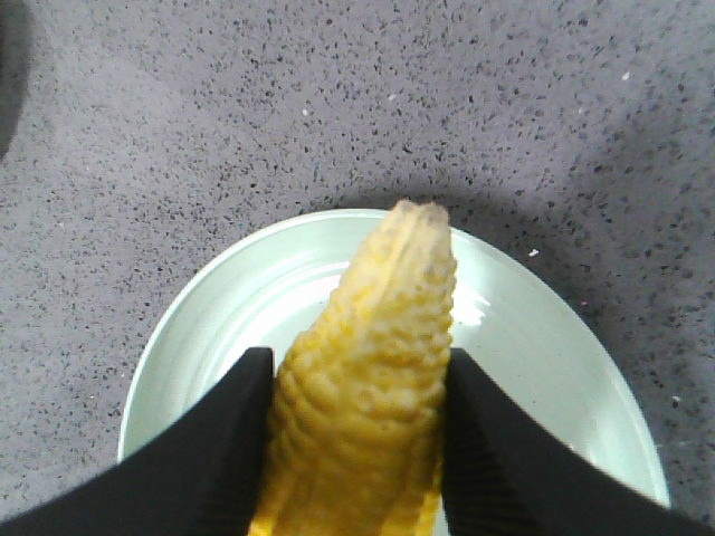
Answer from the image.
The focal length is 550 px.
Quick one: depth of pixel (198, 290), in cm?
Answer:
22.1 cm
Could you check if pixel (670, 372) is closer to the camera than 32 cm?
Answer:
yes
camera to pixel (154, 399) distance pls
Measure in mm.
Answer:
227 mm
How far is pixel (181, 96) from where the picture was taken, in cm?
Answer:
27.8 cm
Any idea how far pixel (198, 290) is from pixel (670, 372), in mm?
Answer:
170 mm
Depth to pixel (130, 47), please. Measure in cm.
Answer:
29.6 cm
